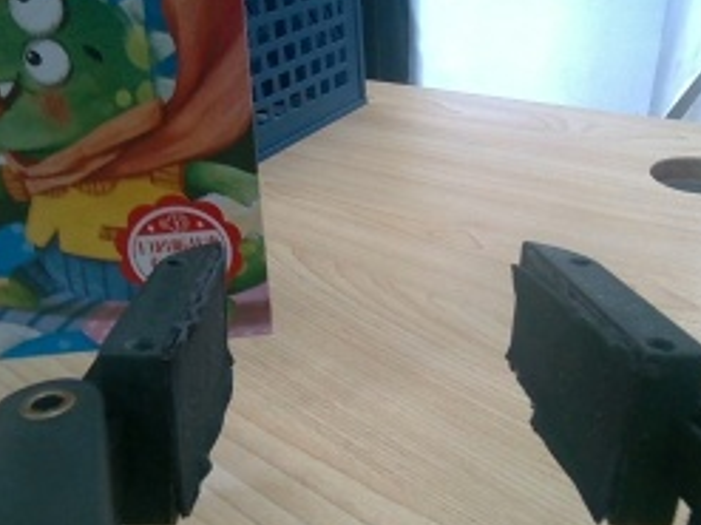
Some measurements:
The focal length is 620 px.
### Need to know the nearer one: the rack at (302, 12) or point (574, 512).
point (574, 512)

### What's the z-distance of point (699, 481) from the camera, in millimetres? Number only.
71

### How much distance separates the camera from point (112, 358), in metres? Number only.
0.07

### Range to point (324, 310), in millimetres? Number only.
285

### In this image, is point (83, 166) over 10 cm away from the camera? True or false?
true

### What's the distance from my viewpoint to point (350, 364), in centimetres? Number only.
25

